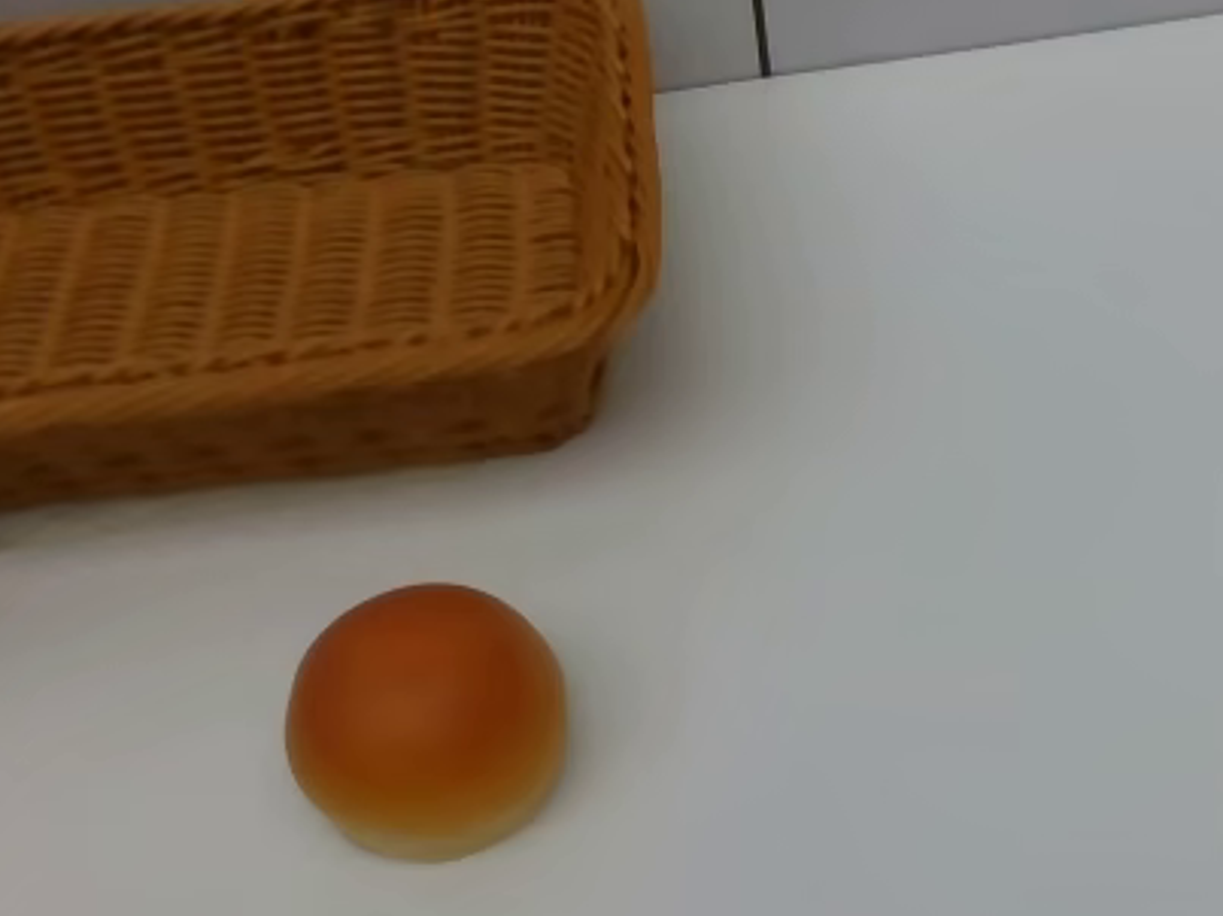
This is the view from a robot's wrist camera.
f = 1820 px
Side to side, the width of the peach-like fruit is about 66 mm.
